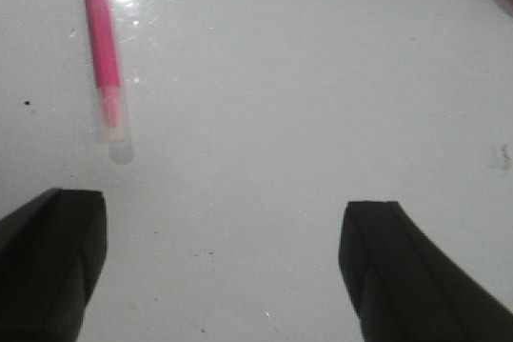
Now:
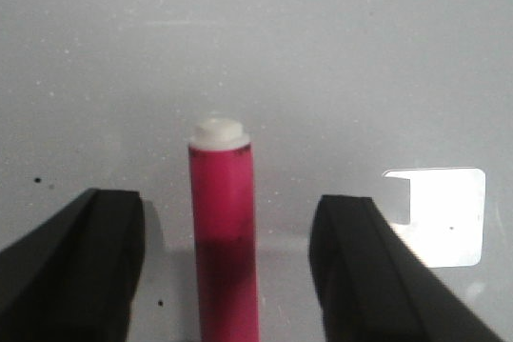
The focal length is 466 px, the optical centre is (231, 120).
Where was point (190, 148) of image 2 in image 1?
out of view
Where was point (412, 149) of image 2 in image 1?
out of view
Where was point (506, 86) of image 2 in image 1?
out of view
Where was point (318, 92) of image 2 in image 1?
out of view
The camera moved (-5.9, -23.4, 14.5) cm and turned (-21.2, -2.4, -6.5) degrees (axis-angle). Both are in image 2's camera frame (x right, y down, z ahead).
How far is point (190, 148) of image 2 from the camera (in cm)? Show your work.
Match in image 1: out of view, so can't triangulate
Depth ≈ 11.7 cm
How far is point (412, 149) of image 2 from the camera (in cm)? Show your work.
Match in image 1: out of view, so can't triangulate
Depth ≈ 12.5 cm
